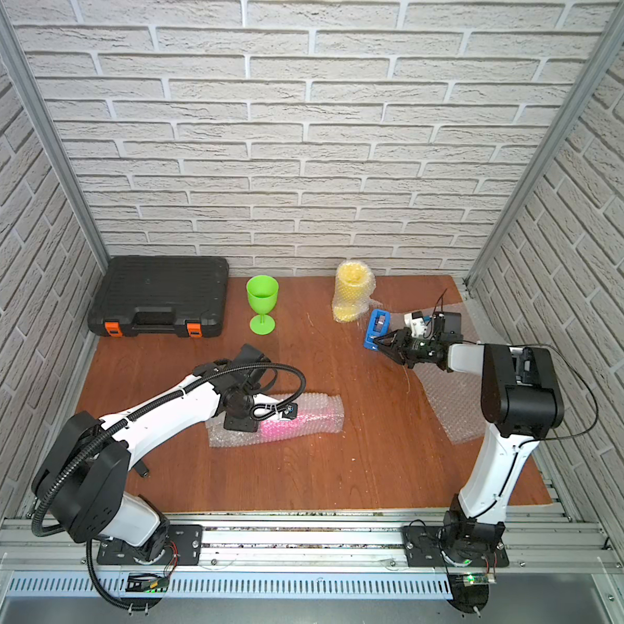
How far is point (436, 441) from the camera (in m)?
0.900
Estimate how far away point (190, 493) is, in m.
0.823
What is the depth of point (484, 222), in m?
1.103
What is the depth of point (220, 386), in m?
0.604
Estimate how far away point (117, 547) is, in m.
0.746
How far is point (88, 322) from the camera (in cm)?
104.2
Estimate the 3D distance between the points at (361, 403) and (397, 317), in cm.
31.1
